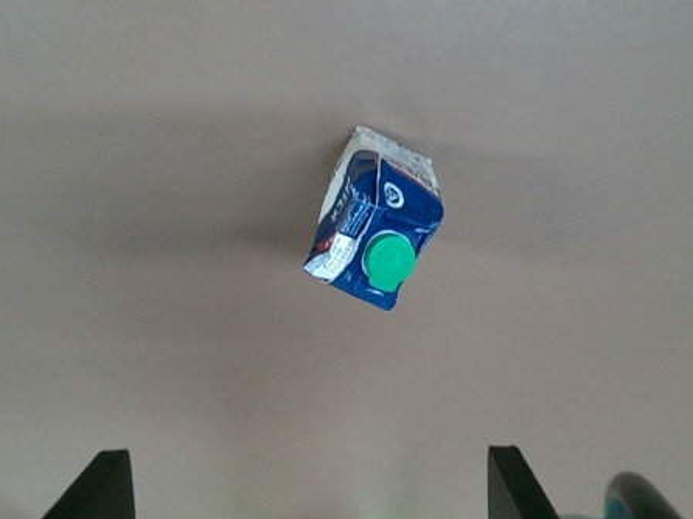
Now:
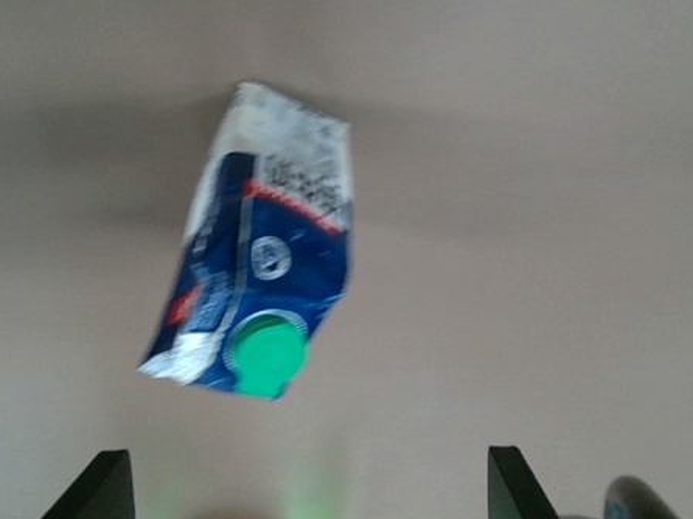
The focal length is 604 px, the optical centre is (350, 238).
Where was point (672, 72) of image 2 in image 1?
[678, 123]
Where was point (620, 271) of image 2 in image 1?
[655, 291]
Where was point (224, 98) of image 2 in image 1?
[344, 139]
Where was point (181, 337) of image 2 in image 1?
[335, 239]
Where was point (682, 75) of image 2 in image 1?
[686, 125]
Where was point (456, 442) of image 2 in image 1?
hidden
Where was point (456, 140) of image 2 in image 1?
[513, 174]
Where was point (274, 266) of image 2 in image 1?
[396, 200]
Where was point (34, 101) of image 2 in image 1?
[209, 139]
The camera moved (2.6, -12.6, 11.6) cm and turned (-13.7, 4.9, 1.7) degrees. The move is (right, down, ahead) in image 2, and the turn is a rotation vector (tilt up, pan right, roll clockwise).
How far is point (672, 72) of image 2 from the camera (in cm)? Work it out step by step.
In image 1: (678, 123)
Lens distortion: small
Without the rotation = (678, 123) rotated by (13.7, -4.9, -1.7) degrees = (631, -38)
Shift in y = -38 - 72 = -110 px
Pixels from centre = -38 - 238 = -276 px
Depth = (focal length * move down - pixels from centre * move ahead) / shift = (604 * (-12.6) - (-276) * 11.6) / (-110) = (-7610.4 - (-3201.6)) / (-110) = -4408.8 / (-110) = 40.1 cm
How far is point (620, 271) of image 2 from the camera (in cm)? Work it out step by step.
In image 1: (655, 291)
Lens distortion: small
Without the rotation = (655, 291) rotated by (13.7, -4.9, -1.7) degrees = (594, 138)
Shift in y = 138 - 271 = -133 px
Pixels from centre = 138 - 238 = -100 px
Depth = (focal length * move down - pixels from centre * move ahead) / shift = (604 * (-12.6) - (-100) * 11.6) / (-133) = (-7610.4 - (-1160)) / (-133) = -6450.4 / (-133) = 48.5 cm
